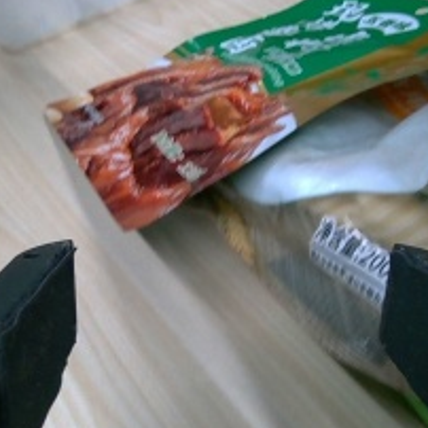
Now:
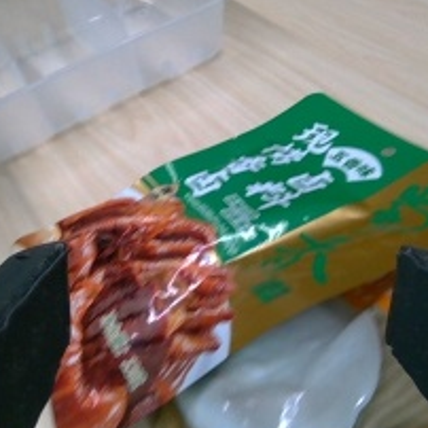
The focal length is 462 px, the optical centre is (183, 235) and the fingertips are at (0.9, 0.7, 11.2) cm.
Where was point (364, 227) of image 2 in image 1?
[410, 59]
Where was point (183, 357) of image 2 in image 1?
[245, 145]
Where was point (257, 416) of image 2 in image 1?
[334, 168]
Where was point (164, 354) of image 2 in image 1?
[222, 154]
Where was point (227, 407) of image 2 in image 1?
[302, 167]
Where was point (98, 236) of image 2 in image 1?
[136, 88]
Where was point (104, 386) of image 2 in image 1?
[162, 185]
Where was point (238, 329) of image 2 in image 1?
[302, 112]
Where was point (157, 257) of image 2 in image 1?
[202, 93]
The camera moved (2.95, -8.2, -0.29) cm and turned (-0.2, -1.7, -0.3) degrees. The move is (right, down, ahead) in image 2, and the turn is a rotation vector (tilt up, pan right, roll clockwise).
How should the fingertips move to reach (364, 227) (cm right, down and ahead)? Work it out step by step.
Match in image 1: (410, 59)
Lens distortion: small
With the camera's turn undone = (410, 59) rotated by (0.2, 1.7, 0.3) degrees = (429, 56)
Shift in y = 56 - 227 = -171 px
Pixels from centre = 56 - 235 = -179 px
Depth = (focal length * move down - pixels from centre * move ahead) / shift = (462 * (-8.2) - (-179) * (-0.29)) / (-171) = (-3788.4 - 51.91) / (-171) = -3840.31 / (-171) = 22.5 cm
Right of the camera = (x - centre x) * depth / focal length = (364 - 183) * 22.5 / 462 = 8.8 cm
Down from the camera = (y - centre y) * depth / focal length = (227 - 235) * 22.5 / 462 = -0.4 cm
From the fingertips = (right, down, depth) - fingertips = (8.8, -0.4, 22.5) - (0.9, 0.7, 11.2) = (7.9, -1.1, 11.3) cm
Would the fingertips close on that exact spot? no
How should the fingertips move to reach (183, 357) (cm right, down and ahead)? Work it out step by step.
Match in image 1: (245, 145)
Lens distortion: small
With the camera's turn undone = (245, 145) rotated by (0.2, 1.7, 0.3) degrees = (260, 143)
Shift in y = 143 - 357 = -214 px
Pixels from centre = 143 - 235 = -92 px
Depth = (focal length * move down - pixels from centre * move ahead) / shift = (462 * (-8.2) - (-92) * (-0.29)) / (-214) = (-3788.4 - 26.68) / (-214) = -3815.08 / (-214) = 17.8 cm
Right of the camera = (x - centre x) * depth / focal length = (183 - 183) * 17.8 / 462 = 0.0 cm
Down from the camera = (y - centre y) * depth / focal length = (357 - 235) * 17.8 / 462 = 4.7 cm
From the fingertips = (right, down, depth) - fingertips = (0.0, 4.7, 17.8) - (0.9, 0.7, 11.2) = (-0.9, 4.0, 6.6) cm
Would the fingertips close on that exact spot? no
